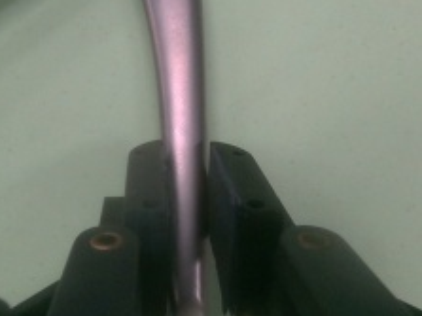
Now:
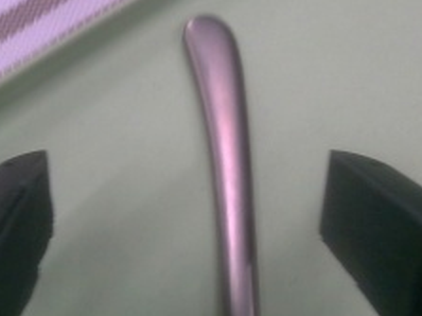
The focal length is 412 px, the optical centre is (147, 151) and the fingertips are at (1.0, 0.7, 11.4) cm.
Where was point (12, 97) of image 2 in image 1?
out of view
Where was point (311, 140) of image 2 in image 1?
[278, 89]
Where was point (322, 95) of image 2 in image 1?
[293, 32]
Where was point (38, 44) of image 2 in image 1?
out of view
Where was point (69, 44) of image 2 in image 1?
out of view
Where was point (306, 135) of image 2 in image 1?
[271, 80]
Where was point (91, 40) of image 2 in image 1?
out of view
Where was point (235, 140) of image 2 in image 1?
[188, 79]
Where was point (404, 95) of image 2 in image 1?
[388, 31]
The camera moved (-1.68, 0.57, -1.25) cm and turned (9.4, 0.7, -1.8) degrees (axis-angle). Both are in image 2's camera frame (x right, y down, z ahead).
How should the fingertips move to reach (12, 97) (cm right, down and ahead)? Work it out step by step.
In image 1: out of view, so can't triangulate
Depth ≈ 13.5 cm
Right of the camera = (x − centre x) × depth ÷ focal length = (12 − 147) × 13.5 ÷ 412 = -4.4 cm
Down from the camera = (y − centre y) × depth ÷ focal length = (97 − 151) × 13.5 ÷ 412 = -1.8 cm
From the fingertips = (right, down, depth) − fingertips = (-4.4, -1.8, 13.5) − (1.0, 0.7, 11.4) = (-5.4, -2.5, 2.1) cm
Between the fingers? no
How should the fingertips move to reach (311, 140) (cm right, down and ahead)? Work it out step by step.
In image 1: (278, 89)
Lens distortion: small
Corrected for the turn = (278, 89) rotated by (-9.4, -0.7, 1.8) degrees = (272, 161)
Disparity in x = 272 − 311 = -39 px
Pixels from centre = 272 − 147 = 125 px
Depth = (focal length × move right − pixels from centre × move ahead) ÷ disparity = (412 × (-1.68) − 125 × (-1.25)) ÷ (-39) = (-692.16 − (-156.25)) ÷ (-39) = -535.91 ÷ (-39) = 13.7 cm
Right of the camera = (x − centre x) × depth ÷ focal length = (311 − 147) × 13.7 ÷ 412 = 5.5 cm
Down from the camera = (y − centre y) × depth ÷ focal length = (140 − 151) × 13.7 ÷ 412 = -0.4 cm
From the fingertips = (right, down, depth) − fingertips = (5.5, -0.4, 13.7) − (1.0, 0.7, 11.4) = (4.5, -1.1, 2.3) cm
Between the fingers? no
